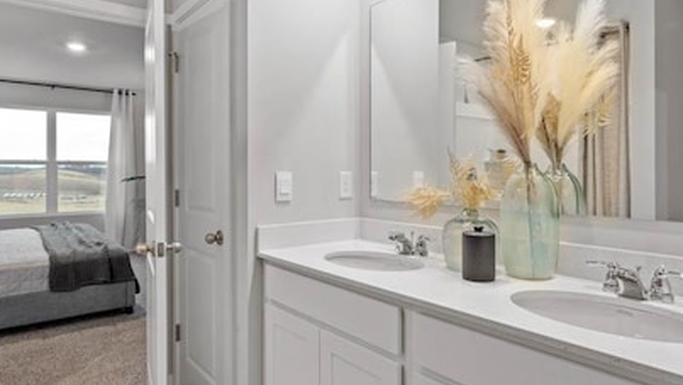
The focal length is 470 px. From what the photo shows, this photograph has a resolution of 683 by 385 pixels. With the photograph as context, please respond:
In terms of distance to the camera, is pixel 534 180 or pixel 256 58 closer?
pixel 534 180

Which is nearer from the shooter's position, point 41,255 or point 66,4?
point 66,4

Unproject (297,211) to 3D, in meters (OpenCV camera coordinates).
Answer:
(-0.19, 0.08, 2.00)

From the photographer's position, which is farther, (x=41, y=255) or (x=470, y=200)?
(x=41, y=255)

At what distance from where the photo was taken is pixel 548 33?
153 cm

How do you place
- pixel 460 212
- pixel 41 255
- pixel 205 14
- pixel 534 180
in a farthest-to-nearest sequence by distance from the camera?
pixel 41 255 > pixel 205 14 > pixel 460 212 > pixel 534 180

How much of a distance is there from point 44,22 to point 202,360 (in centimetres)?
302

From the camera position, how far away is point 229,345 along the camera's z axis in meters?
1.97

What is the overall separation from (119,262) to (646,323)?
12.1ft

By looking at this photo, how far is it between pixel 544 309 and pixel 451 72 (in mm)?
958

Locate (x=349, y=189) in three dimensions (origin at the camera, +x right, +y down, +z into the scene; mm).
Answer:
(33, -14, 2183)

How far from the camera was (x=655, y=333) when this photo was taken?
1173mm

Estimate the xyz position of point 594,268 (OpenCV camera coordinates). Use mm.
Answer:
(742, 227, 1428)

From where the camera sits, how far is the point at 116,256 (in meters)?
3.79

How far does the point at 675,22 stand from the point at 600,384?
1.00m

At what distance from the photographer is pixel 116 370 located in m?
2.72

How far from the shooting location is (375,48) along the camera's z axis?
2.13 metres

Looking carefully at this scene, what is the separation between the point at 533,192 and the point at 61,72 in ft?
18.1

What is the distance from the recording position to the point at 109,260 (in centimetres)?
374

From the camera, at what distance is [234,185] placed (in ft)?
6.30

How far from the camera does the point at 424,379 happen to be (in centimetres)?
121

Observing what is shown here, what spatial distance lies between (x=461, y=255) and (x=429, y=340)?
39 centimetres

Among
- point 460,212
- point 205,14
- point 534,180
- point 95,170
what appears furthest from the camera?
point 95,170
